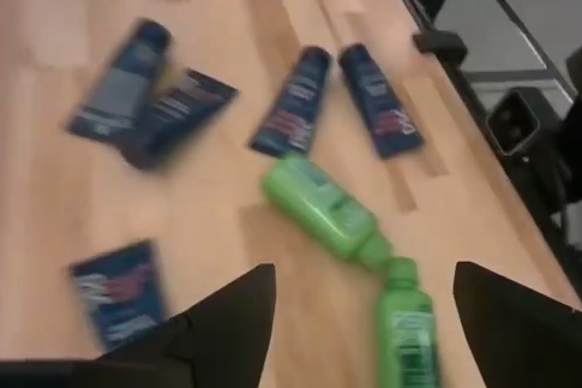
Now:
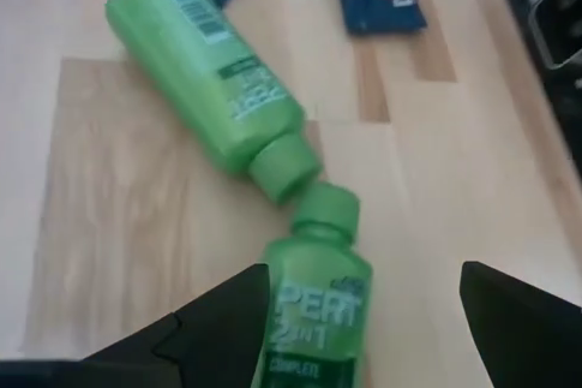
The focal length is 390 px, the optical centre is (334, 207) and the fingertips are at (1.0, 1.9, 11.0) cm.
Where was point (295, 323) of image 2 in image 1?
[405, 331]
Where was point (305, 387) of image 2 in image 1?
[415, 359]
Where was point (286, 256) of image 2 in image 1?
[388, 300]
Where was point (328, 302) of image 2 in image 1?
[417, 318]
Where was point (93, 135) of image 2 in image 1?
[265, 249]
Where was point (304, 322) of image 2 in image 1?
[408, 330]
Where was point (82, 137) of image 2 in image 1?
[260, 252]
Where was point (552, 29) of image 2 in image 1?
[499, 133]
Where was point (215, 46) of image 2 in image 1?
[325, 192]
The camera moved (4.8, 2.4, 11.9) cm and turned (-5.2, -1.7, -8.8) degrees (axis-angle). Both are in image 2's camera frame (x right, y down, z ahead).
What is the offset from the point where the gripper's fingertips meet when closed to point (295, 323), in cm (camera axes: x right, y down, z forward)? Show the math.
Match in image 1: (405, 331)
Lens distortion: small
Without the rotation = (405, 331) rotated by (5.2, 1.7, 8.8) degrees = (398, 304)
Parallax in x = 398 - 295 = 103 px
Pixels from centre = 398 - 334 = 64 px
Depth = (focal length · move right - pixels from centre · move ahead) / parallax = (390 · 4.8 - 64 · 11.9) / 103 = (1872 - 761.6) / 103 = 1110.4 / 103 = 10.8 cm
Right of the camera = (x - centre x) · depth / focal length = (295 - 334) · 10.8 / 390 = -1.1 cm
Down from the camera = (y - centre y) · depth / focal length = (323 - 207) · 10.8 / 390 = 3.2 cm
From the fingertips = (right, down, depth) - fingertips = (-1.1, 3.2, 10.8) - (1.0, 1.9, 11.0) = (-2.1, 1.3, -0.2) cm
Between the fingers? maybe
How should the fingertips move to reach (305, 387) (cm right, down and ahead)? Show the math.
Match in image 1: (415, 359)
Lens distortion: small
Without the rotation = (415, 359) rotated by (5.2, 1.7, 8.8) degrees = (403, 331)
Parallax in x = 403 - 305 = 98 px
Pixels from centre = 403 - 334 = 69 px
Depth = (focal length · move right - pixels from centre · move ahead) / parallax = (390 · 4.8 - 69 · 11.9) / 98 = (1872 - 821.1) / 98 = 1050.9 / 98 = 10.7 cm
Right of the camera = (x - centre x) · depth / focal length = (305 - 334) · 10.7 / 390 = -0.8 cm
Down from the camera = (y - centre y) · depth / focal length = (387 - 207) · 10.7 / 390 = 4.9 cm
From the fingertips = (right, down, depth) - fingertips = (-0.8, 4.9, 10.7) - (1.0, 1.9, 11.0) = (-1.8, 3.0, -0.3) cm
Between the fingers? no
